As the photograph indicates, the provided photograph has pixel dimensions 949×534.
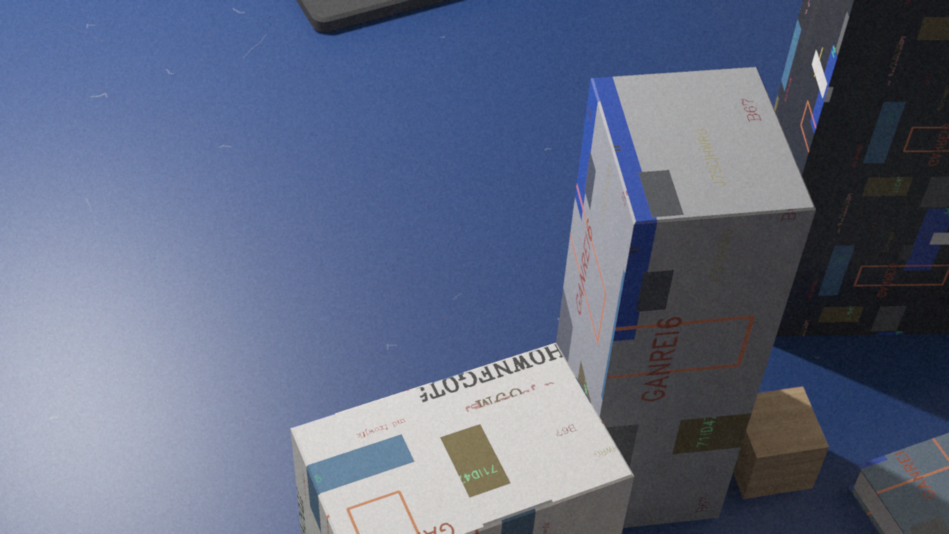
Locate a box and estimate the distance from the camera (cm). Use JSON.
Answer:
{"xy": [680, 274], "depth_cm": 52.7}

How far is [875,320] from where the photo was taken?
73.5cm

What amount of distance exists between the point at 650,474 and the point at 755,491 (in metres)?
0.07

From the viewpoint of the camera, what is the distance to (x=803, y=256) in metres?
0.69

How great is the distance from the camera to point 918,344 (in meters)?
0.74

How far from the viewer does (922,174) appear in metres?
0.66

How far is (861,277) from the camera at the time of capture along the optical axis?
70.8 cm

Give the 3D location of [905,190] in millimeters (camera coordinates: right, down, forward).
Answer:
(201, -35, 663)

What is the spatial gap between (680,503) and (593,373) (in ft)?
0.32

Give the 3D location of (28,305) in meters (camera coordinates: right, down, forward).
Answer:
(-0.232, 0.020, 0.737)

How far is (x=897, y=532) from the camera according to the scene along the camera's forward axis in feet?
2.15

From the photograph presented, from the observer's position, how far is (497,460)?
49.3 centimetres

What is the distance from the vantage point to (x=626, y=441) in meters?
0.61

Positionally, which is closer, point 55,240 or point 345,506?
point 345,506

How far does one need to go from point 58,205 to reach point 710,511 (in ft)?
1.28

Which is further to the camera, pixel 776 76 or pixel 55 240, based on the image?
pixel 776 76

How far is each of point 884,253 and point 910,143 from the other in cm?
7.5

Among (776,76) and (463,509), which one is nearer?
(463,509)
